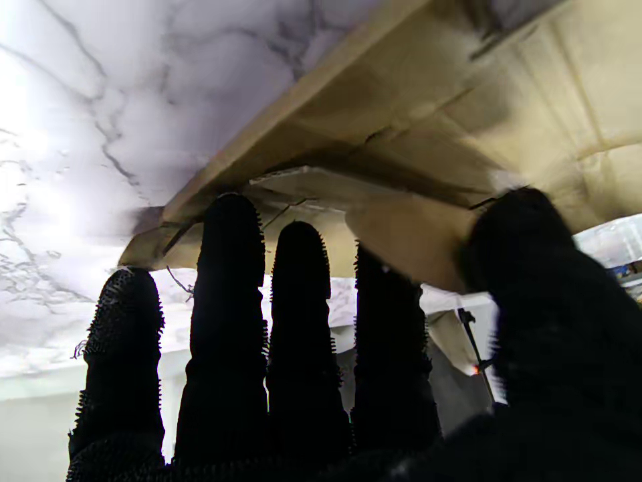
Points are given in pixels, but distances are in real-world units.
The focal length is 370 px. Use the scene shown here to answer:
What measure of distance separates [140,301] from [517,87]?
11.7 cm

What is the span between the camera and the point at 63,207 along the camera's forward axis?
0.342 ft

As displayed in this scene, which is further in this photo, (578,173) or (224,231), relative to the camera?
(578,173)

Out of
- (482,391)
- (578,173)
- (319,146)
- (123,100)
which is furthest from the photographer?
(482,391)

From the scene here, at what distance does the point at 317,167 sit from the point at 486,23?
0.049 meters

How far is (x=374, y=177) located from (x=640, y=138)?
0.108m

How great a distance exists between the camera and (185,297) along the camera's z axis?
227 mm

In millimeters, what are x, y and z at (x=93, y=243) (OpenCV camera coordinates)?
(-84, 1, 130)

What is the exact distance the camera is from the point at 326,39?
0.075 m

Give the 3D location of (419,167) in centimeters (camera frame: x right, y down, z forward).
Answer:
(3.1, -2.3, 11.8)

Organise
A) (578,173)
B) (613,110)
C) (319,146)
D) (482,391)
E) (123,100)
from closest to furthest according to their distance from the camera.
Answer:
1. (123,100)
2. (319,146)
3. (613,110)
4. (578,173)
5. (482,391)

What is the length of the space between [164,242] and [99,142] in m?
0.047

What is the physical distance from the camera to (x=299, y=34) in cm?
7.2

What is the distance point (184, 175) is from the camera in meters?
0.104

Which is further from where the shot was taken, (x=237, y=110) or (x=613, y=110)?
(x=613, y=110)

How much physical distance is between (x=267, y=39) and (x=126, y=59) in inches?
1.06

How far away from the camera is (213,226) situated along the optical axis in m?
0.098

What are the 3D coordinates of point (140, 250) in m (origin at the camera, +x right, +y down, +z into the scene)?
(-0.064, 0.003, 0.126)

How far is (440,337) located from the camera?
1162 mm

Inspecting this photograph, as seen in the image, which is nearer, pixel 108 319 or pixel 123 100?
pixel 123 100

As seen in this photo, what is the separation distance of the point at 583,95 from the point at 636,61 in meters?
0.013

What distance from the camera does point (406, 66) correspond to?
79 millimetres

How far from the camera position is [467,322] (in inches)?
46.80
